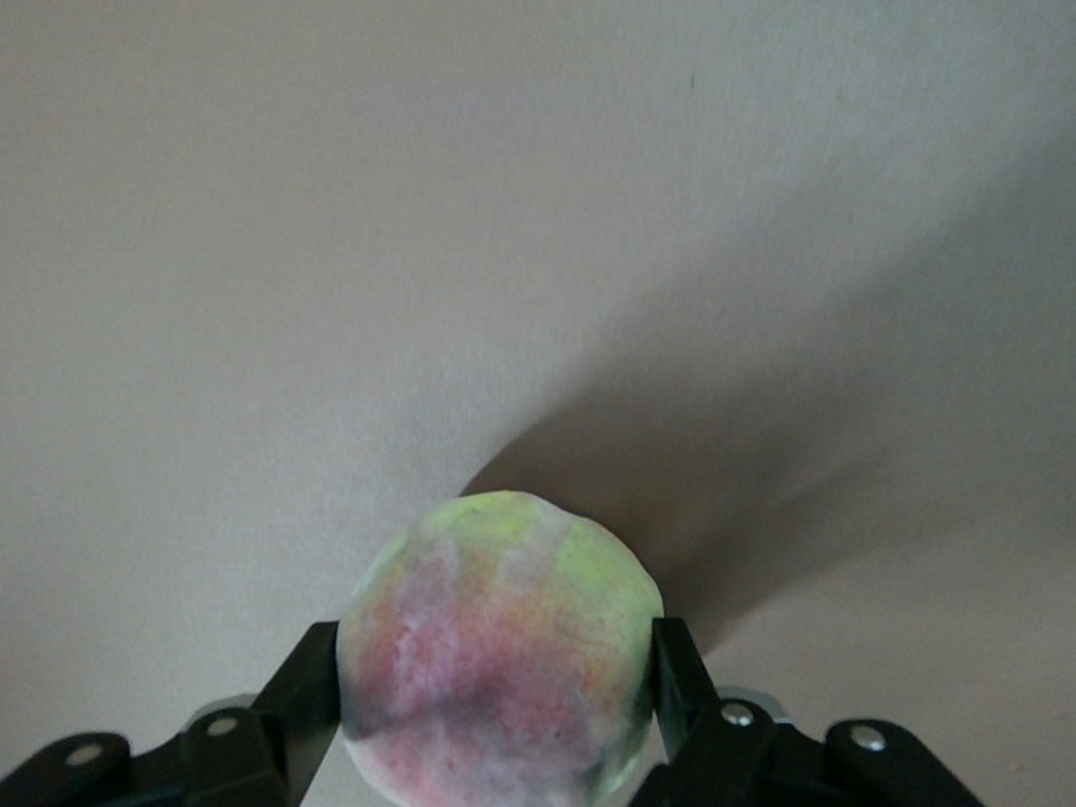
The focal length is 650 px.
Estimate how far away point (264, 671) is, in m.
0.22
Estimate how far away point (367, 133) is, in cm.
16.8
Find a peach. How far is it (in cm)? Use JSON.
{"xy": [495, 634], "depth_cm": 12.3}
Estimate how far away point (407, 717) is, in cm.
12.2
